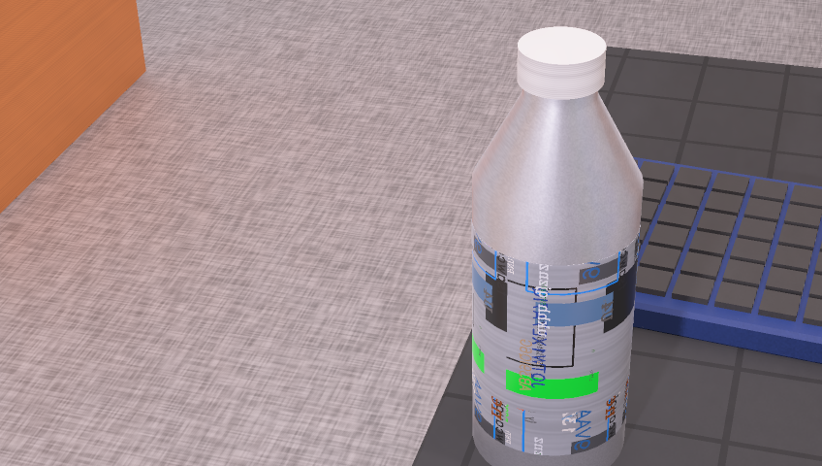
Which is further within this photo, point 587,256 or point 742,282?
point 742,282

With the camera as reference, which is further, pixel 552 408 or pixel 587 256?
pixel 552 408

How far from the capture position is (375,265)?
2.097 meters

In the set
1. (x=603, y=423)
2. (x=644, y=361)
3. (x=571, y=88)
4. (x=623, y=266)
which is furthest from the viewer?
(x=644, y=361)

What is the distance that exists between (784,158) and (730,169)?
0.107ft

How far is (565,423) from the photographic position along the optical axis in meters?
0.521

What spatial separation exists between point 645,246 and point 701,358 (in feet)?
0.234

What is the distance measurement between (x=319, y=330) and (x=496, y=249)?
148.6 cm

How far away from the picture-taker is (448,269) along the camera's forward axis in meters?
2.083

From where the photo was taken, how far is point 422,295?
2.027 meters

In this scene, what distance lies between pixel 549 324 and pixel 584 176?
58 mm

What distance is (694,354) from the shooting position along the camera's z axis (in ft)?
1.981

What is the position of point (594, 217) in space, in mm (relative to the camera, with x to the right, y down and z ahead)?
(63, -5, 474)

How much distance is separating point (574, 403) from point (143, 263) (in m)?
1.669

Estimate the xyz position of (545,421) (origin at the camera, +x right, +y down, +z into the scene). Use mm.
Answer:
(51, 71, 521)

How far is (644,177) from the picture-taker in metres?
0.699

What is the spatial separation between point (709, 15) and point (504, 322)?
2.444 meters

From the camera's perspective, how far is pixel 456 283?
2050 millimetres

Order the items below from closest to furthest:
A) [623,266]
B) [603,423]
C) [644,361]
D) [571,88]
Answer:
[571,88], [623,266], [603,423], [644,361]

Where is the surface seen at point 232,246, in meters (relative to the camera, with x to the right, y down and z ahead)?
(-0.278, 0.020, 2.153)

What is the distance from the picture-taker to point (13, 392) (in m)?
1.864

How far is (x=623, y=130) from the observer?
77.5 centimetres
